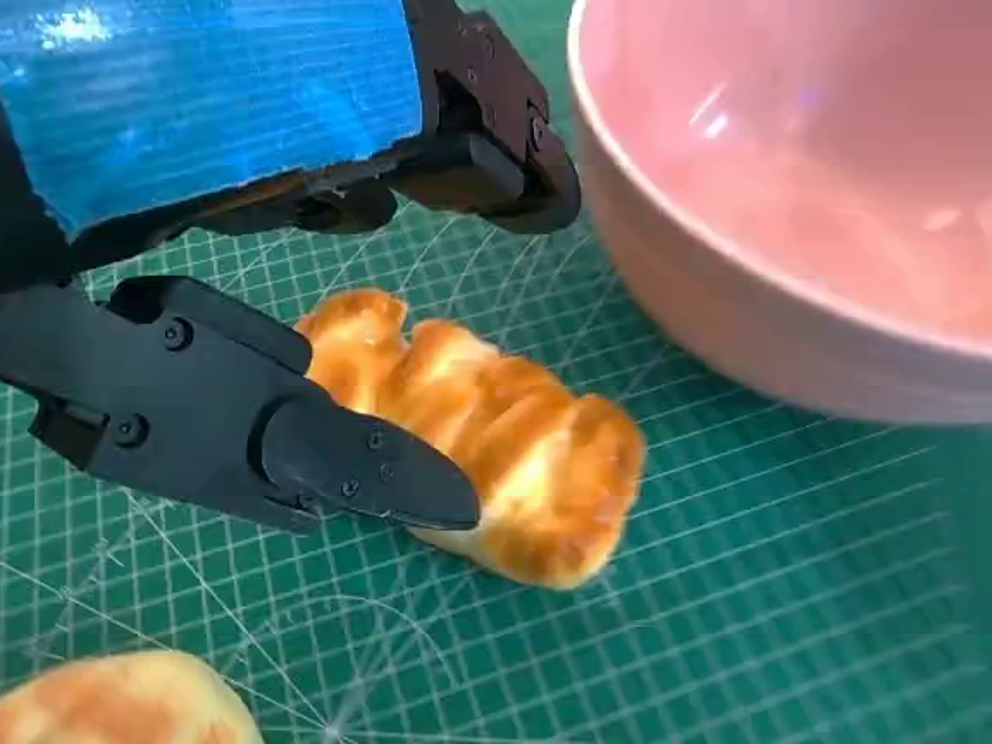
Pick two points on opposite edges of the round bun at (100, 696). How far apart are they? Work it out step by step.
Physical span ≈ 5.2 cm
Edge pixels: (0, 696), (240, 696)
Span in the image = 240 - 0 = 240 px
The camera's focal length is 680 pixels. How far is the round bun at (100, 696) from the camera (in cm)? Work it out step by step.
Depth = focal length · physical span / span in the image = 680 · 5.2 / 240 = 14.7 cm
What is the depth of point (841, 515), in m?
0.212
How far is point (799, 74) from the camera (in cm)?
26.5
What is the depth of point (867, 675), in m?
0.188
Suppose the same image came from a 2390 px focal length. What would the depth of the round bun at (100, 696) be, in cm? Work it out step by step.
Depth = focal length · physical span / span in the image = 2390 · 5.2 / 240 = 51.8 cm
